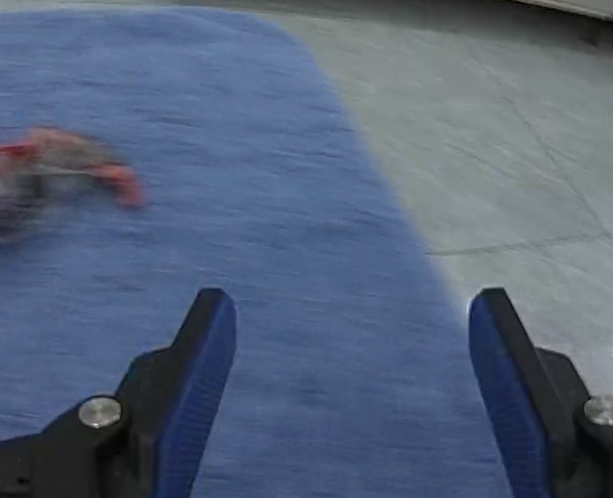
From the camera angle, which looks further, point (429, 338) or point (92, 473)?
point (429, 338)

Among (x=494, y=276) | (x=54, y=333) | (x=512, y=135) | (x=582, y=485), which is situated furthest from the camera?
(x=512, y=135)

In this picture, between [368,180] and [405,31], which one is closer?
[368,180]

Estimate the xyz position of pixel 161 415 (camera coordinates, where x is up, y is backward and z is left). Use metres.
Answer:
(-0.027, -0.087, 0.023)

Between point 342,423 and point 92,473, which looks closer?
point 92,473

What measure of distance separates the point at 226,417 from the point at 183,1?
1.30 metres

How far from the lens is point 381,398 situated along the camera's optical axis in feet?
0.76

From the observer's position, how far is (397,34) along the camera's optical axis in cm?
143.6

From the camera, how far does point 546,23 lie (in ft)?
5.89

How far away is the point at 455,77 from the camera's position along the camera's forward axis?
1.36m

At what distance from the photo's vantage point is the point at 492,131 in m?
1.23

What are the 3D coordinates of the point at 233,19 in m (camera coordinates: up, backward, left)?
(0.164, -0.391, 0.055)

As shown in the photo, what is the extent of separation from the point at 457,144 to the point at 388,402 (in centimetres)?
101.8

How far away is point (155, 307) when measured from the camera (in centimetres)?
23.3

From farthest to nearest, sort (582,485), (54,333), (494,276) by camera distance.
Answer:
1. (494,276)
2. (54,333)
3. (582,485)

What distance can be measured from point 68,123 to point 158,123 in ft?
0.17

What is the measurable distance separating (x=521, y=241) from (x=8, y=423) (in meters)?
0.97

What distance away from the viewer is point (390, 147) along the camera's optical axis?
3.610ft

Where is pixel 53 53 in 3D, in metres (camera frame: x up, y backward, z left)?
(0.115, -0.319, 0.160)

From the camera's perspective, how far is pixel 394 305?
263mm

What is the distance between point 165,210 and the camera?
0.27 meters

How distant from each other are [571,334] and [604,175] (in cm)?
54.1

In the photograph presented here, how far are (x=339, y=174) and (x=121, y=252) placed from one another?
127mm
